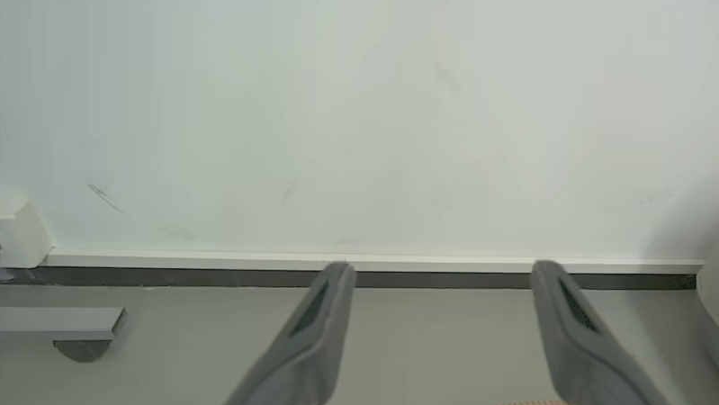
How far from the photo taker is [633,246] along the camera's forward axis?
0.697 metres

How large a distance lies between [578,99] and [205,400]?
0.636m

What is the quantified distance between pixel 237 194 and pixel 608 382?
64.4 cm

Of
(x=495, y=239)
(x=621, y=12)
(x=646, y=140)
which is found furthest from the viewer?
(x=495, y=239)

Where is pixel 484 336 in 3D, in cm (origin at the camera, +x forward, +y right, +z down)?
(67.0, 19.9, 21.3)

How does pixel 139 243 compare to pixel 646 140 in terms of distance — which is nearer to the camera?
pixel 646 140

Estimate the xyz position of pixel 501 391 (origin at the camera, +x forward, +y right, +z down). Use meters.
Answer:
(0.585, 0.200, 0.270)

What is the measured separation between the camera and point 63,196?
68.3 cm

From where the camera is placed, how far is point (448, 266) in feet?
2.366

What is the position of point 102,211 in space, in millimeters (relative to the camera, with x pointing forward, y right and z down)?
(694, -367, 14)

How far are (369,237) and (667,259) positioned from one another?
21.18 inches

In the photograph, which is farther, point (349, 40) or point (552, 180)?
point (552, 180)

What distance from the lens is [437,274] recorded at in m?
0.742

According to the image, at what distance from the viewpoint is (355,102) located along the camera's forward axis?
1.924 ft

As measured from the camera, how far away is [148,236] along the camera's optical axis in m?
0.718

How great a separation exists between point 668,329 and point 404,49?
630 mm

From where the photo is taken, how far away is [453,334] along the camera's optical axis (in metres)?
0.675

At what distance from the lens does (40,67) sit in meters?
0.583

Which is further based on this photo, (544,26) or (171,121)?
(171,121)

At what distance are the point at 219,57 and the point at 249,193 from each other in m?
0.191

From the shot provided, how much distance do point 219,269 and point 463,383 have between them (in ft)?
1.394

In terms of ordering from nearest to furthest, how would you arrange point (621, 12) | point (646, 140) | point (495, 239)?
point (621, 12)
point (646, 140)
point (495, 239)

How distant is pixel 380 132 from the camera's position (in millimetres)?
607
